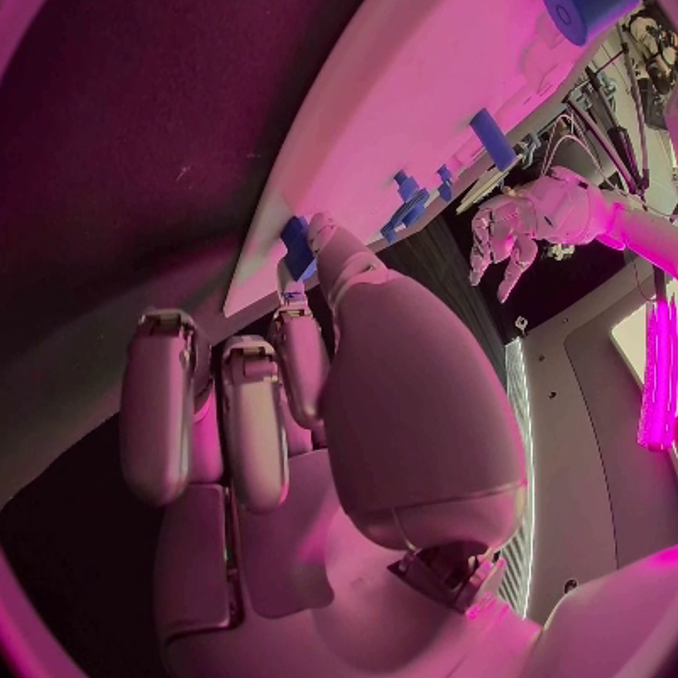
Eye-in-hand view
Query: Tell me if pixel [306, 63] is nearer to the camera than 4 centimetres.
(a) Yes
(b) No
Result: b
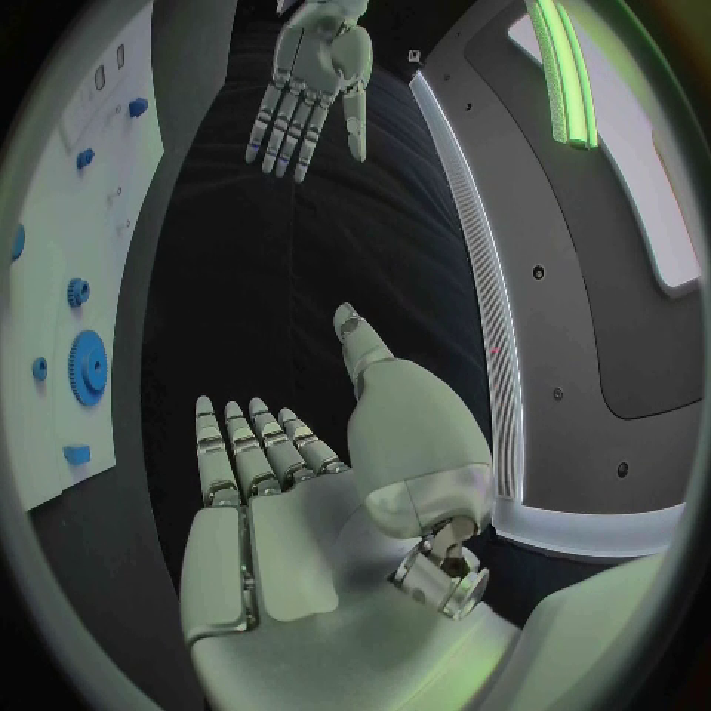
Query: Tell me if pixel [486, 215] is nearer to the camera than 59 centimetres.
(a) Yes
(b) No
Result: b
